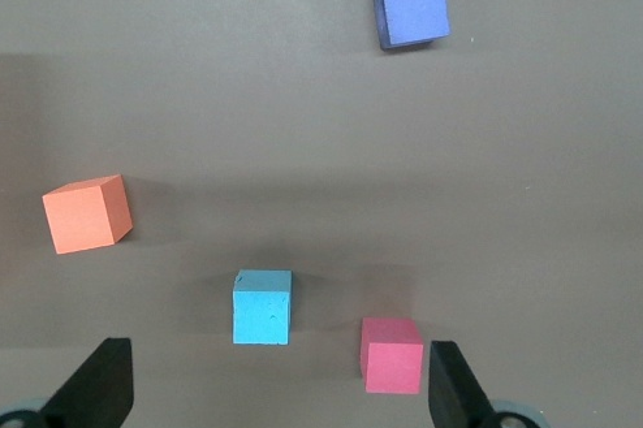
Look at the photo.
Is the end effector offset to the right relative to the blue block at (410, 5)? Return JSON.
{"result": false}
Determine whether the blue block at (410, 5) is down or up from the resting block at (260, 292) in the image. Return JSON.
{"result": "up"}
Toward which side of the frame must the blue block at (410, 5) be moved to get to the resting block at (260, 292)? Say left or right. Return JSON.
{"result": "left"}
